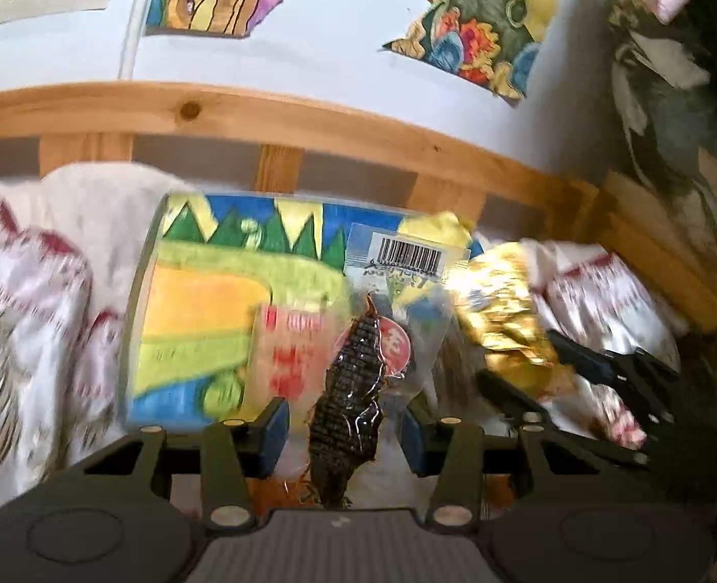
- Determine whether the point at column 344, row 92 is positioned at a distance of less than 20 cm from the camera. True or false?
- false
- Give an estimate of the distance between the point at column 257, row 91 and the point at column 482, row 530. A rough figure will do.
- 41 cm
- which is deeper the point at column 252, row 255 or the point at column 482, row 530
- the point at column 252, row 255
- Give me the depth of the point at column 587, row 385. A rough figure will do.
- 32 cm
